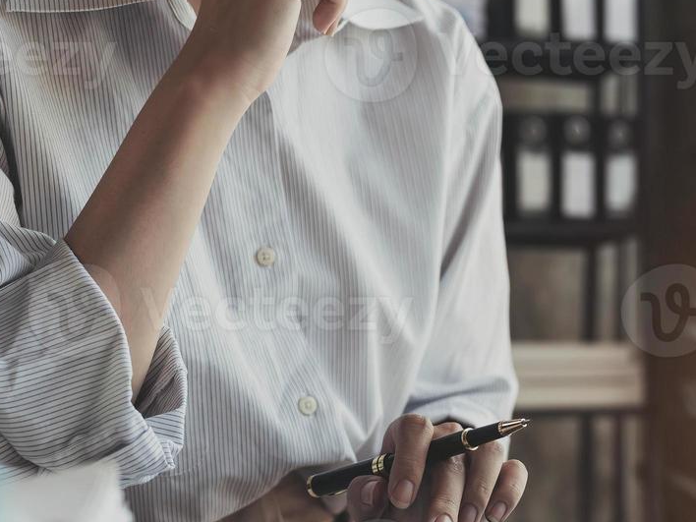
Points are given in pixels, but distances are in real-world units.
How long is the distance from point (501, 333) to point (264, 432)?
1.23 ft

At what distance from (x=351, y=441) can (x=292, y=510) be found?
0.27 ft

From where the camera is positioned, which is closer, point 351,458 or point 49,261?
point 49,261

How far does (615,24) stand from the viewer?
3153 mm

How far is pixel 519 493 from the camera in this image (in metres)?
1.03

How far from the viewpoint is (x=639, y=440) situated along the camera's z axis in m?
3.50

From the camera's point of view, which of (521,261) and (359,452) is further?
(521,261)

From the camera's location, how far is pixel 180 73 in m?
0.97

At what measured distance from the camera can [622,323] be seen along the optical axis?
347cm

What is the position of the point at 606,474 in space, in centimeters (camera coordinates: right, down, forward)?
(70, 58, 352)

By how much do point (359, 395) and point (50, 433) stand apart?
361mm

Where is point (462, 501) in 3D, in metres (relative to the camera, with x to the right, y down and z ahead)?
(0.09, 0.18, 1.00)

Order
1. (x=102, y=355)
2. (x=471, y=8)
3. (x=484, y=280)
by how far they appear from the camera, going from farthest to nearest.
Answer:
1. (x=471, y=8)
2. (x=484, y=280)
3. (x=102, y=355)

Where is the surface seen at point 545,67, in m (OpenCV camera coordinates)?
(0.49, -0.48, 3.25)

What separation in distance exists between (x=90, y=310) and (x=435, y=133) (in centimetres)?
51

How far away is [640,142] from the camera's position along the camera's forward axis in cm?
323

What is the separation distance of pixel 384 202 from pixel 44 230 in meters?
0.34

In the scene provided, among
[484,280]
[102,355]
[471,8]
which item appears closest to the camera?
[102,355]

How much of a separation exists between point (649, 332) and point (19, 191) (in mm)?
2440

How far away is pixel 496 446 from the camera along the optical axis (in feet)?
3.45

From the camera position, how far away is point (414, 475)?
0.97 metres

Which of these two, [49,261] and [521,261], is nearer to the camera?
[49,261]

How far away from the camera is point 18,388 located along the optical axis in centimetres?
89
